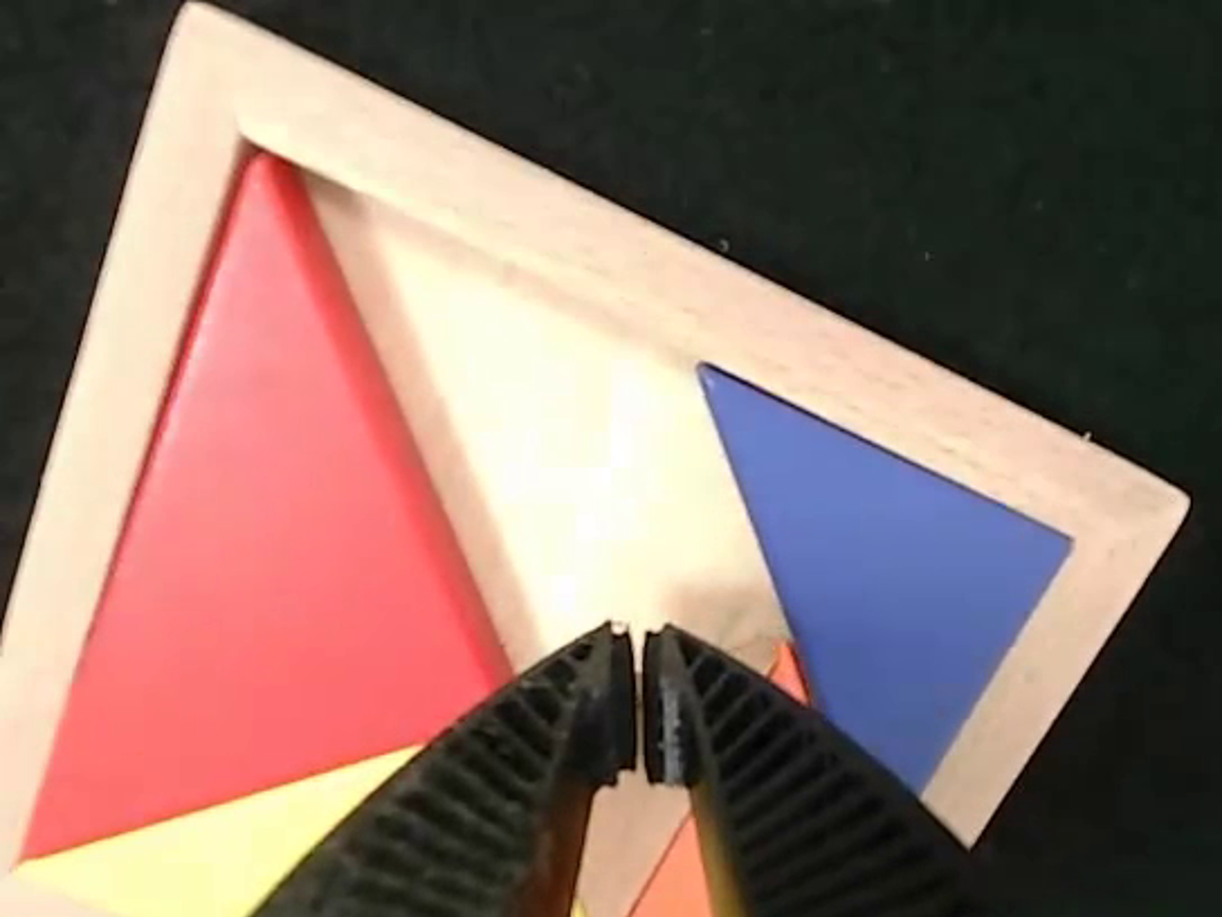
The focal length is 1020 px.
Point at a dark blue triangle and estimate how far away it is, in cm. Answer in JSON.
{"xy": [886, 565], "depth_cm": 12.7}
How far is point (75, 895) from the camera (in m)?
0.138
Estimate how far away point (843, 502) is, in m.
0.125
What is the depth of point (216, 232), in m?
0.116
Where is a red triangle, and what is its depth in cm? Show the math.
Position in the image: (245, 518)
Edge pixels: (133, 503), (485, 618)
Size in pixels = sqrt((485 - 133)**2 + (618 - 503)**2) = 370 px
Physical size ~ 4.4 cm
Distance = focal length * physical size / size in pixels = 1020 * 4.4 / 370 = 12.1 cm
